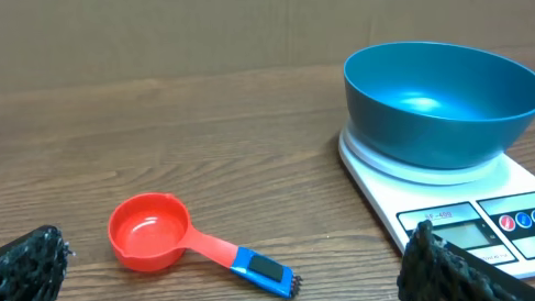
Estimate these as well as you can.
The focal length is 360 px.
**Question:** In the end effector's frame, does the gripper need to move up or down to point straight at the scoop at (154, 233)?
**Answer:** The gripper should go down.

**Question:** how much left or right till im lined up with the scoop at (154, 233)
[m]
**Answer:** Best guess: 0.072 m left.

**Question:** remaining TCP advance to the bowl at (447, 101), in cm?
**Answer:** Estimated 28.9 cm.

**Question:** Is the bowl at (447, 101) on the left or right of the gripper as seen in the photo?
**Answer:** Right for the bowl at (447, 101).

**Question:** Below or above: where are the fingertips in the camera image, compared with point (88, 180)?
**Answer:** In the camera image, the fingertips are below point (88, 180).

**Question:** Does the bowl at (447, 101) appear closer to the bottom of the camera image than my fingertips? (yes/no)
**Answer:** No.

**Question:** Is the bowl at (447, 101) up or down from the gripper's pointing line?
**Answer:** Shift down.

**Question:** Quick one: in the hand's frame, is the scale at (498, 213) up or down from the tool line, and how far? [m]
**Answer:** Move 0.123 m down.

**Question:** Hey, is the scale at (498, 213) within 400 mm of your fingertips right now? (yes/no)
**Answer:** Yes

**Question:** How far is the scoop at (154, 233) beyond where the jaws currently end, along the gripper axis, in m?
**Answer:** 0.156 m or so.

